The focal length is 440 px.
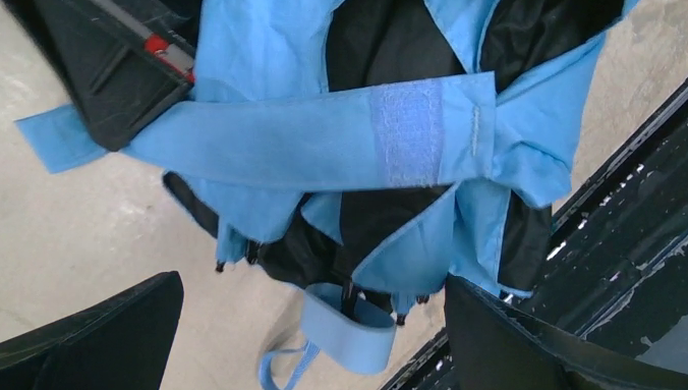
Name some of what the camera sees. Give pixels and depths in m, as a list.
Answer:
- black block [115,61]: 0.157 m
- loop strap [285,370]: 0.272 m
- closure strap [303,142]: 0.132 m

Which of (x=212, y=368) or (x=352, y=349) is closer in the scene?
(x=352, y=349)

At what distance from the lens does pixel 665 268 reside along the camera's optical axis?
0.287 meters

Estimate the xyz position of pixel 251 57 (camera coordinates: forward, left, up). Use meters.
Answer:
(0.129, 0.027, 0.040)

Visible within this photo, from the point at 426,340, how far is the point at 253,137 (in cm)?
19.9

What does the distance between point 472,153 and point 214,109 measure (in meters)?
0.082

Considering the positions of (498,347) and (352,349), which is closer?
(498,347)

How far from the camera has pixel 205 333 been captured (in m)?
0.256

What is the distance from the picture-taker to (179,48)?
13.7 centimetres

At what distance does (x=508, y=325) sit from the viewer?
9.6 centimetres

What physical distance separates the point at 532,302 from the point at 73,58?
11.05 inches

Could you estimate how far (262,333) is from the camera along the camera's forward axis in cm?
26.2

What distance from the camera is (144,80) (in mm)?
160

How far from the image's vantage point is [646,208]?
10.84 inches

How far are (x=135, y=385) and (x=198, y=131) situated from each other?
82 mm

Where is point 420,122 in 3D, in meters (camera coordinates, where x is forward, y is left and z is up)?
(0.122, -0.021, 0.020)

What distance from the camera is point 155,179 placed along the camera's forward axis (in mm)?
226

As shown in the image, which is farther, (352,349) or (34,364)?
(352,349)
